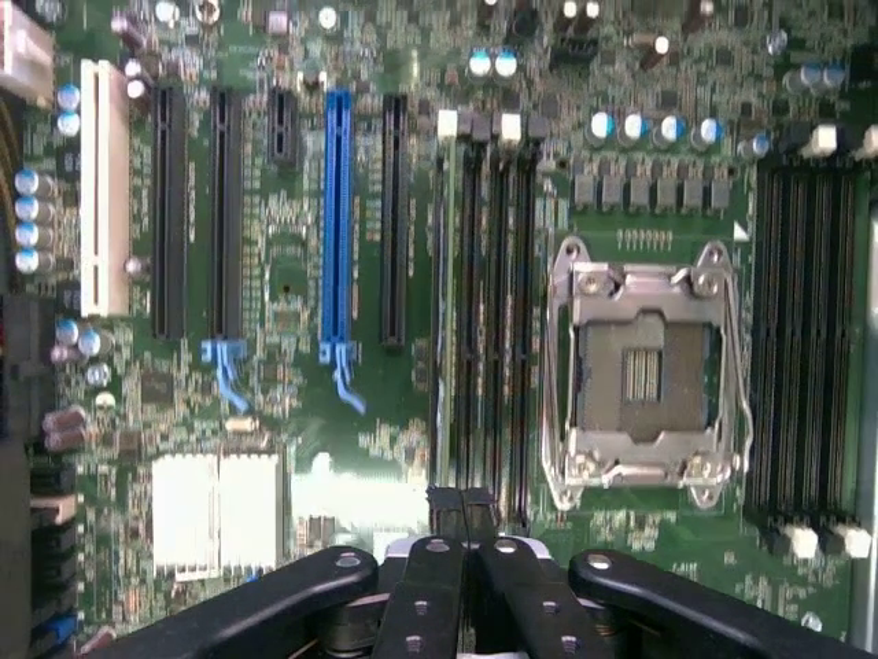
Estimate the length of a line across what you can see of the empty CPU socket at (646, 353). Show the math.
Physical size ≈ 8.4 cm
Edges: (645, 484), (647, 263)
Size in pixels = √((647 − 645)² + (484 − 263)²) = 221 px
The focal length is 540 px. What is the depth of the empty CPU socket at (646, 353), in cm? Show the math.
Depth = focal length × physical size / size in pixels = 540 × 8.4 / 221 = 20.5 cm
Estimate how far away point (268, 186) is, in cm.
19.9
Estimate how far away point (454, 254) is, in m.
0.202
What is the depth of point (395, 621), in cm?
8.0
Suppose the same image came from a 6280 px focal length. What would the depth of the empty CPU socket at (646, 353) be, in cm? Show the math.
Depth = focal length × physical size / size in pixels = 6280 × 8.4 / 221 = 238.7 cm
